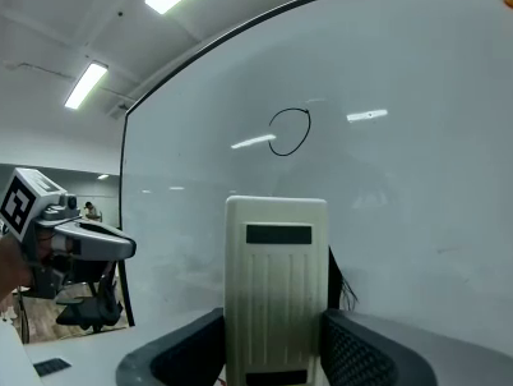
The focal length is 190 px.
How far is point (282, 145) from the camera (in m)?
0.290
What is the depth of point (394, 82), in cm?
20.3
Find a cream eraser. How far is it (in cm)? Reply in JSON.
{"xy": [276, 293], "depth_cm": 9.0}
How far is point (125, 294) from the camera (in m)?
0.659
